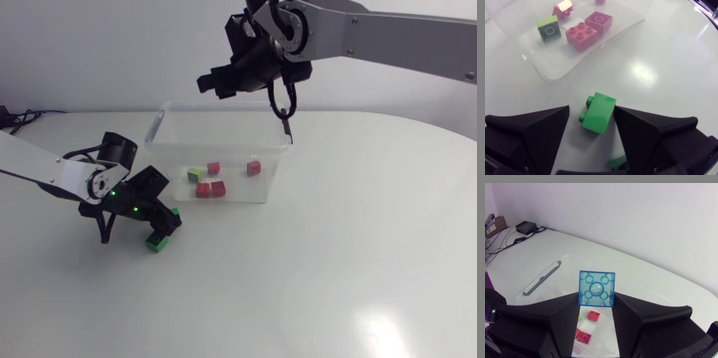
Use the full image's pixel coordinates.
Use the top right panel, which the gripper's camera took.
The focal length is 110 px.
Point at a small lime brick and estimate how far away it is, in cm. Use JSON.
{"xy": [548, 28], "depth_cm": 13.7}
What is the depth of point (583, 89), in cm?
12.6
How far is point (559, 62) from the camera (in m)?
0.142
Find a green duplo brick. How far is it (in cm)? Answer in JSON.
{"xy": [598, 114], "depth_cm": 8.4}
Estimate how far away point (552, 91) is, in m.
0.125
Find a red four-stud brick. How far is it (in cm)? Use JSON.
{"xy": [581, 35], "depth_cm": 13.3}
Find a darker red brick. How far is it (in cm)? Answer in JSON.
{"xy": [599, 20], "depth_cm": 14.6}
